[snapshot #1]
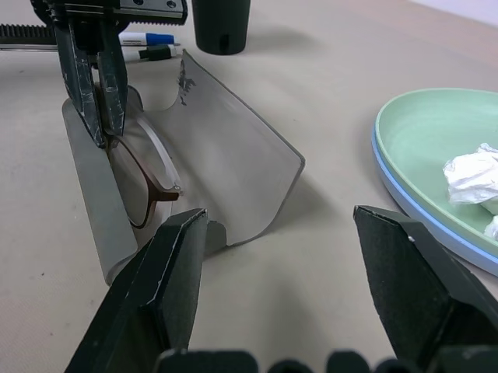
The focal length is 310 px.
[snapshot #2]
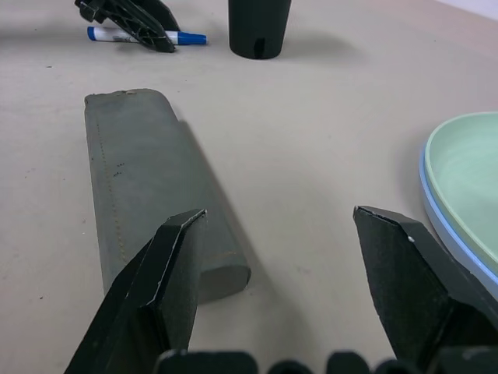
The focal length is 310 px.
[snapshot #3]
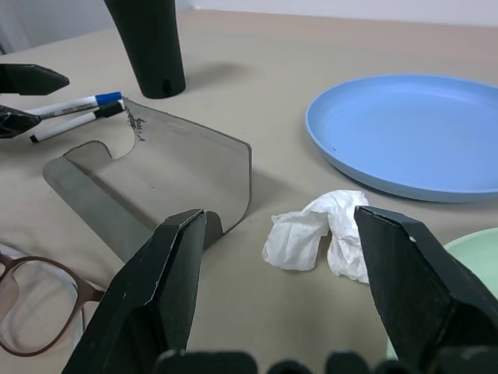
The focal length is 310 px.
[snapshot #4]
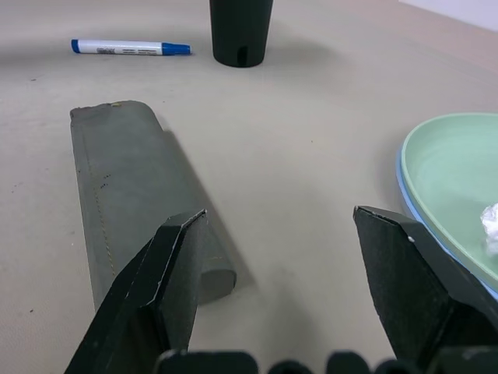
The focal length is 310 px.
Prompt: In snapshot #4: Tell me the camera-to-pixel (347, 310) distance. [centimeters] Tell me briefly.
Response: I'd say 12.2 centimetres.

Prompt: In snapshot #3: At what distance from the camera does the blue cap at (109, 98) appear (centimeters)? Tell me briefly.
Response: About 33.6 centimetres from the camera.

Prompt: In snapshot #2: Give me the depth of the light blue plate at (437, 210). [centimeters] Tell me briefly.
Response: About 14.0 centimetres.

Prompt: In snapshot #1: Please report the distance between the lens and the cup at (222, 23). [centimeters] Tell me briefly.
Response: The cup at (222, 23) sits about 27.9 centimetres away.

